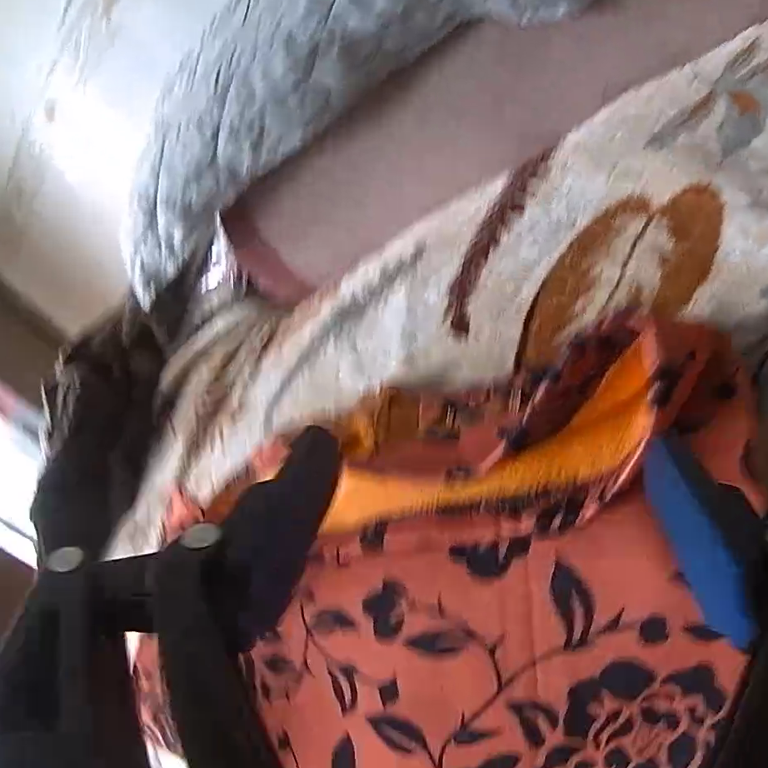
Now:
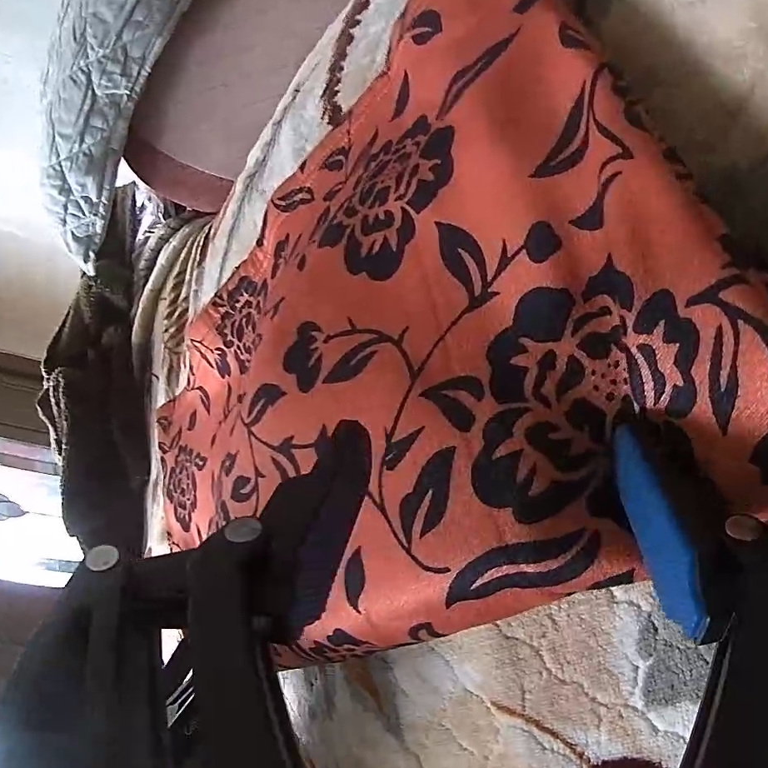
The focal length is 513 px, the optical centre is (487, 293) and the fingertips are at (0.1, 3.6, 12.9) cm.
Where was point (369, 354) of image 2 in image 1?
[458, 647]
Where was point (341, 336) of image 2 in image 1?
[430, 613]
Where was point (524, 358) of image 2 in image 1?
[598, 707]
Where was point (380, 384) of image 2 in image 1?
[465, 678]
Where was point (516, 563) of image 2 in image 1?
out of view
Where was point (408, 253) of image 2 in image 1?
[516, 569]
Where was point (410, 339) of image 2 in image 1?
[503, 651]
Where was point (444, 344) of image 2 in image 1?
[534, 670]
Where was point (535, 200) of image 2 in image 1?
[660, 593]
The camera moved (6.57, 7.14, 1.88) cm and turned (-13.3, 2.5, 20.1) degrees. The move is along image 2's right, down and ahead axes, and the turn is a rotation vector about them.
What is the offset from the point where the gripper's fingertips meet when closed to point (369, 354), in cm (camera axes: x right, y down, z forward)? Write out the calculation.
In image 1: (458, 647)
Lens distortion: too large to triangulate
Depth by eye ≈ 16.9 cm
Right of the camera = (x - centre x) × depth / focal length = (369 - 487) × 16.9 / 513 = -3.9 cm
Down from the camera = (y - centre y) × depth / focal length = (354 - 293) × 16.9 / 513 = 2.0 cm
From the fingertips = (right, down, depth) - fingertips = (-3.9, 2.0, 16.9) - (0.1, 3.6, 12.9) = (-4.0, -1.6, 4.0) cm
Between the fingers? no
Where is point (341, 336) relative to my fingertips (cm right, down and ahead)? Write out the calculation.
In image 1: (430, 613)
Lens distortion: too large to triangulate
Depth by eye ≈ 18.0 cm
Right of the camera ≈ -5.3 cm
Down from the camera ≈ 1.6 cm
From the fingertips = (right, down, depth) - fingertips = (-5.3, 1.6, 18.0) - (0.1, 3.6, 12.9) = (-5.4, -2.0, 5.1) cm
Between the fingers? no
